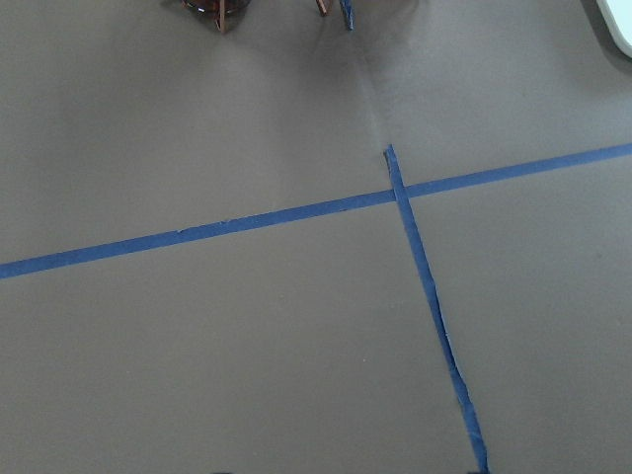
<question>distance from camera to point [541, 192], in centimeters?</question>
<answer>Point [541, 192] sits about 37.1 centimetres away.</answer>
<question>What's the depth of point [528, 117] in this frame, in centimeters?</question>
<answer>It's about 38.7 centimetres away.</answer>
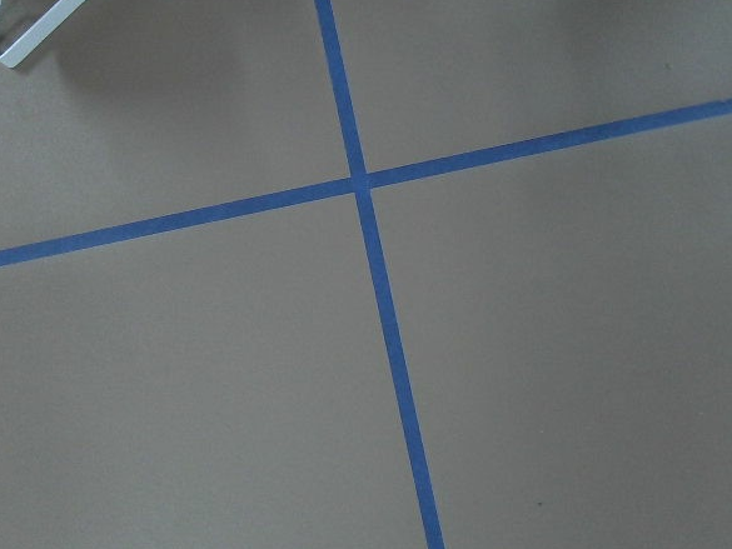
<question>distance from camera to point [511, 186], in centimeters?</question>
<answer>Point [511, 186] sits about 36.4 centimetres away.</answer>
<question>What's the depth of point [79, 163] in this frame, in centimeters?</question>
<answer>It's about 37.1 centimetres away.</answer>
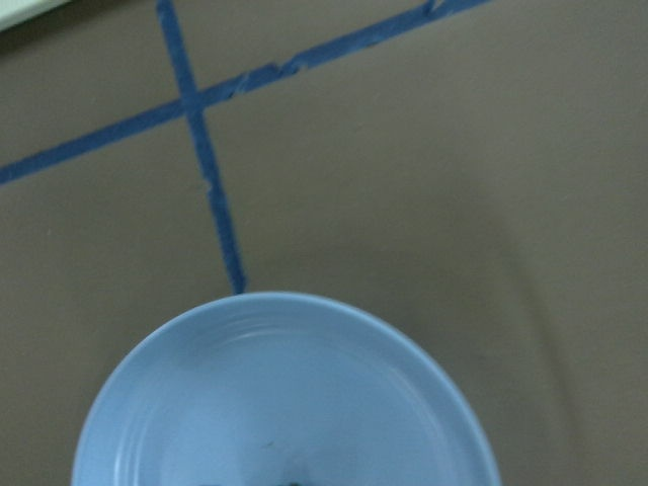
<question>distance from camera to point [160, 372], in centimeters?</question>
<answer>Point [160, 372] sits about 23.1 centimetres away.</answer>
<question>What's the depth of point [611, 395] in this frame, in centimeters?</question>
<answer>It's about 21.2 centimetres away.</answer>
